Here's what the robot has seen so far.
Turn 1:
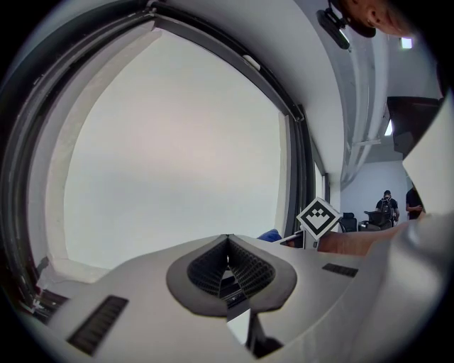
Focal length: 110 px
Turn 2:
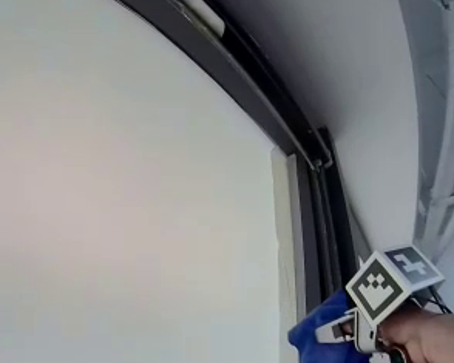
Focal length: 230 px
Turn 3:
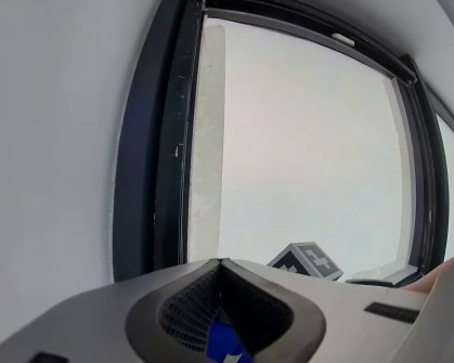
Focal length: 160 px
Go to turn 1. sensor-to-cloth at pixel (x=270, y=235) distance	254 mm
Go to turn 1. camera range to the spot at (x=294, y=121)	510 mm
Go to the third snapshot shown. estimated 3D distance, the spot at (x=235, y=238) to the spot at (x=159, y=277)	253 mm
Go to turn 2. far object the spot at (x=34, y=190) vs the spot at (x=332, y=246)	the spot at (x=332, y=246)
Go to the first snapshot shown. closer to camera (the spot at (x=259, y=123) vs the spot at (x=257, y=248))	the spot at (x=257, y=248)
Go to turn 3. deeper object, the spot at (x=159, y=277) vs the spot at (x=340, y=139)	the spot at (x=340, y=139)
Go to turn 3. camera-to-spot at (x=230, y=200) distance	318 mm
